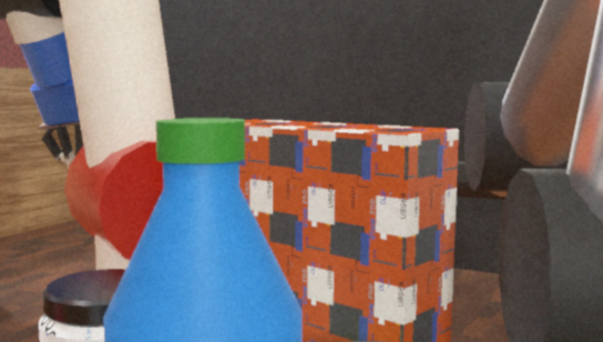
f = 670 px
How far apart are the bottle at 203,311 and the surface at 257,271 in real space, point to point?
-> 2.3 cm
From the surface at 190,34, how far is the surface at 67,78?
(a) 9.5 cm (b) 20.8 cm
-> (b)
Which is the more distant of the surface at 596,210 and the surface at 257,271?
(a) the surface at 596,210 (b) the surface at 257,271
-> (a)
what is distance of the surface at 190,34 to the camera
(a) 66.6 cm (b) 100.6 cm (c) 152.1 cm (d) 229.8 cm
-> (b)
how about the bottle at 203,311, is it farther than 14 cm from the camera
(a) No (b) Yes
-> (b)
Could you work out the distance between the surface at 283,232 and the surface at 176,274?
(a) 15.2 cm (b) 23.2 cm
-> (b)
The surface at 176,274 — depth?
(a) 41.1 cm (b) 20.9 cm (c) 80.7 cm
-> (b)
